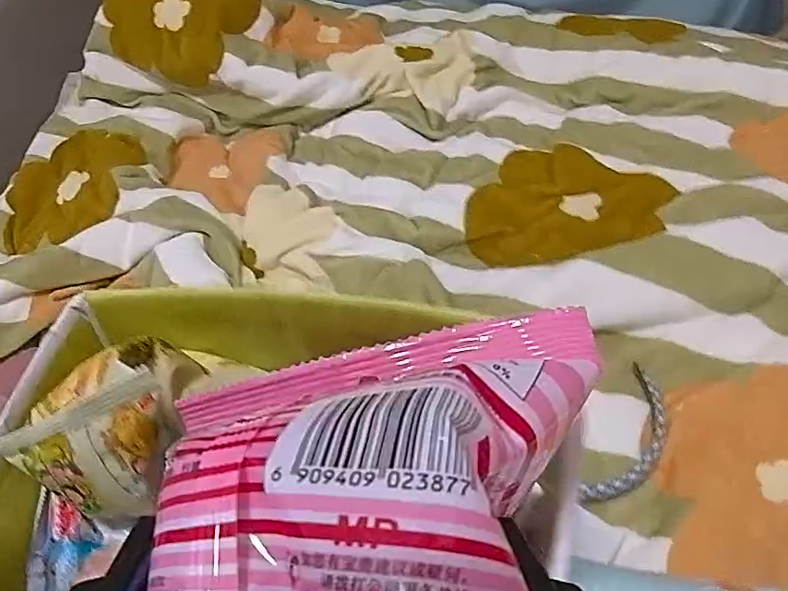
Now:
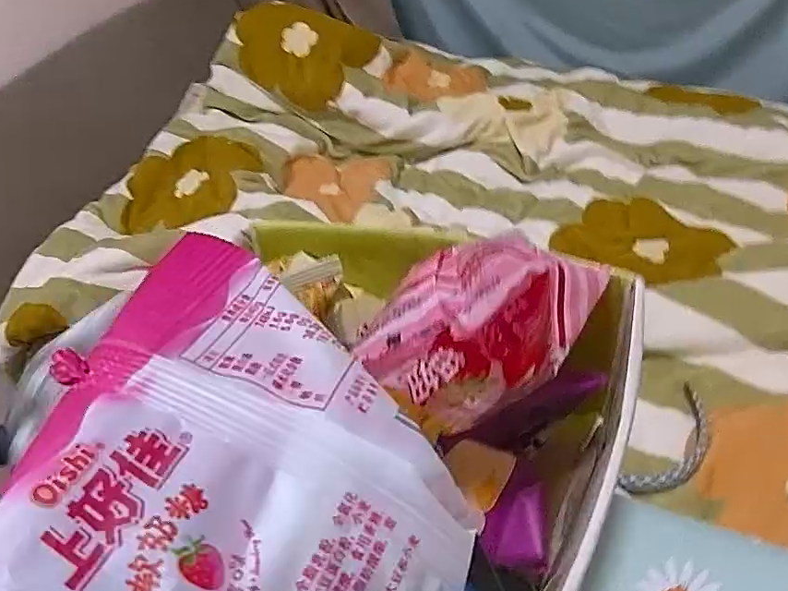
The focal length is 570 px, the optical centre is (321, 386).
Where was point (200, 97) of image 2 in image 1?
[77, 88]
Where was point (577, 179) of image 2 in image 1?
[490, 130]
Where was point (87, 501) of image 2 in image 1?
moved
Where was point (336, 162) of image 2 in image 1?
[224, 140]
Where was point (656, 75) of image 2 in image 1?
[568, 4]
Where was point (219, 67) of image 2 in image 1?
[91, 54]
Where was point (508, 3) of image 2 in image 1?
out of view
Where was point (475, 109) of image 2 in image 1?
[371, 63]
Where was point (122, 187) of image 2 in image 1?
[2, 202]
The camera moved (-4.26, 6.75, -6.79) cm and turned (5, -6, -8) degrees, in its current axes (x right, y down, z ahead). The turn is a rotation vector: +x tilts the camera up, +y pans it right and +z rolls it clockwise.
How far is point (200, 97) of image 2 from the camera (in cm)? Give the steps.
Same point in image 1: (77, 88)
Lens distortion: too large to triangulate
Depth ≈ 115.8 cm
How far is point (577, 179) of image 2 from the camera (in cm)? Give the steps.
Same point in image 1: (490, 130)
Lens distortion: too large to triangulate
Depth ≈ 78.1 cm
